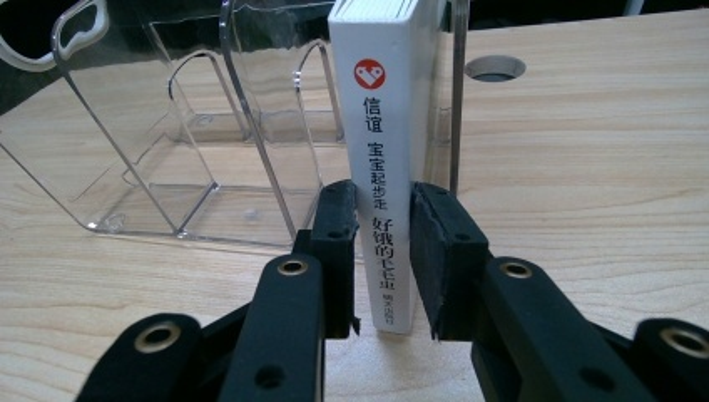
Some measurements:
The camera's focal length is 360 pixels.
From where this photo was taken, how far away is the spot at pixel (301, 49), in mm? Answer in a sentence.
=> The range from the camera to the spot at pixel (301, 49) is 189 millimeters.
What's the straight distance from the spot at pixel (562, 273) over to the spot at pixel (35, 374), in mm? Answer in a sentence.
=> The vector from the spot at pixel (562, 273) to the spot at pixel (35, 374) has a length of 258 millimeters.
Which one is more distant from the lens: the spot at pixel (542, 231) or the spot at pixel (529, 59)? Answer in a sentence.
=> Between the spot at pixel (542, 231) and the spot at pixel (529, 59), the one lying at greater depth is the spot at pixel (529, 59).
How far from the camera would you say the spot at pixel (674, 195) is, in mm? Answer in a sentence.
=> The distance from the camera to the spot at pixel (674, 195) comes out to 189 millimeters.
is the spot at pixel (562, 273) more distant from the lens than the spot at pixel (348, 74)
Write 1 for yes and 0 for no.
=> 1
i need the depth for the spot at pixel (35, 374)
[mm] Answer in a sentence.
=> As far as I can tell, the spot at pixel (35, 374) is 177 millimeters from the camera.
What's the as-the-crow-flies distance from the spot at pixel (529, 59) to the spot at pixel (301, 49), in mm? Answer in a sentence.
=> The real-world distance between the spot at pixel (529, 59) and the spot at pixel (301, 49) is approximately 222 millimeters.
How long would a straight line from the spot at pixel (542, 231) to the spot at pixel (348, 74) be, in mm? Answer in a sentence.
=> The Euclidean distance from the spot at pixel (542, 231) to the spot at pixel (348, 74) measures 152 millimeters.
